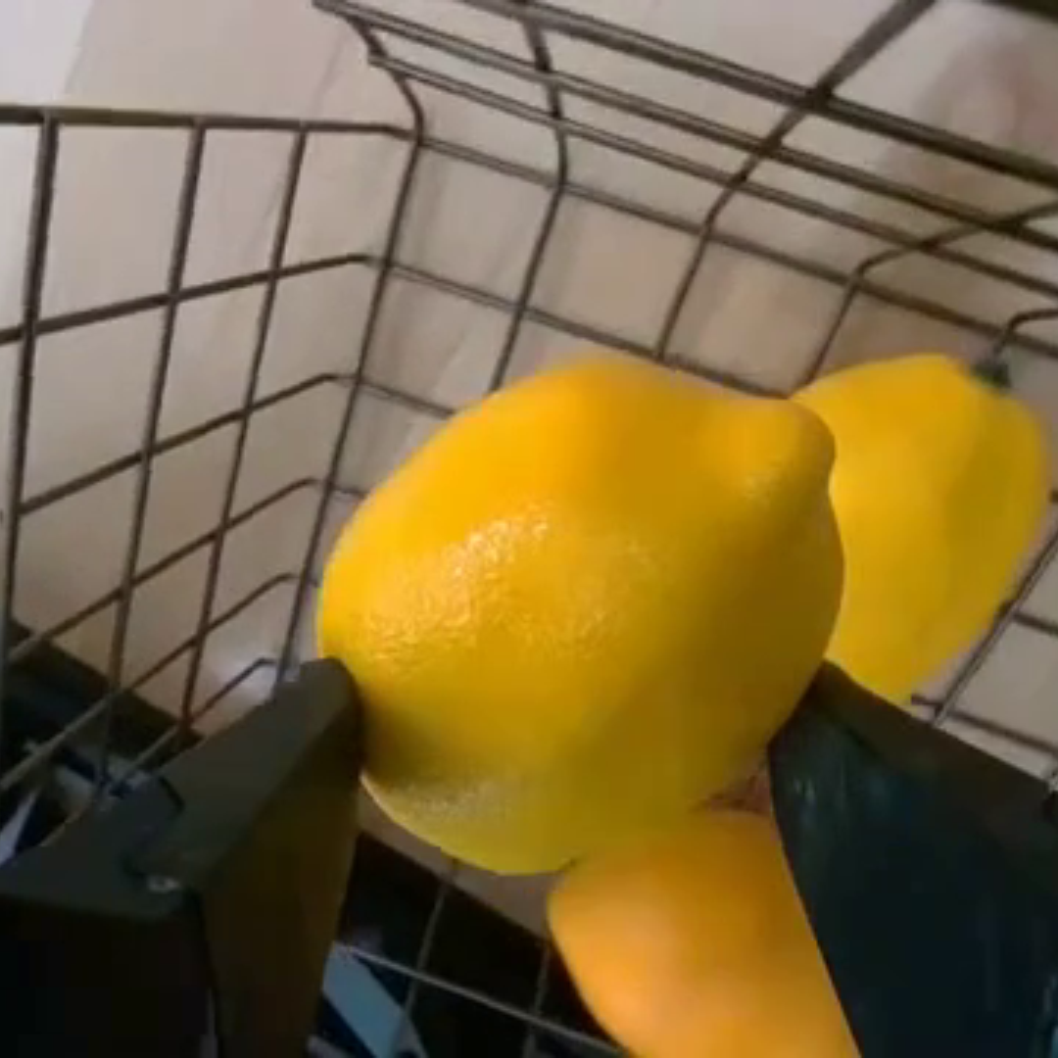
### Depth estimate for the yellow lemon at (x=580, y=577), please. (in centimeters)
8.2 cm

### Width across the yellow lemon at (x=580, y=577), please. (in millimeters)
47 mm

